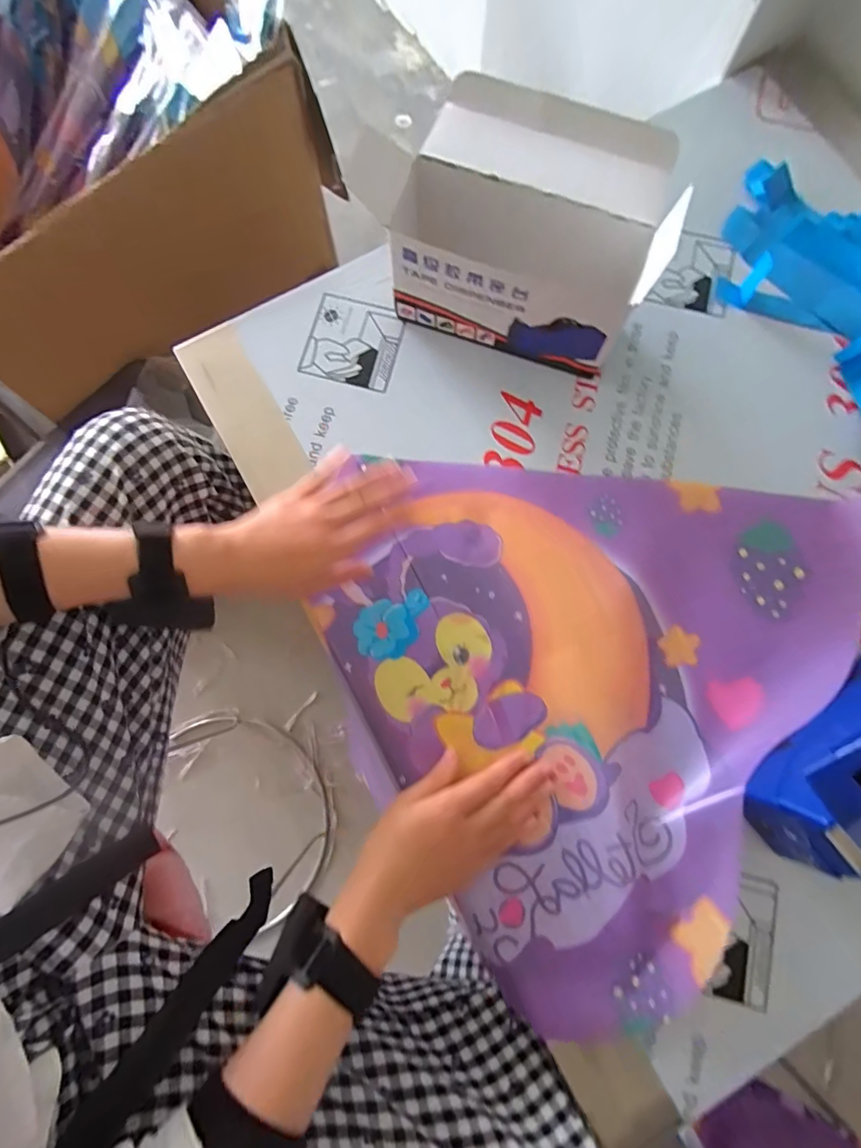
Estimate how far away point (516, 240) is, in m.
0.386
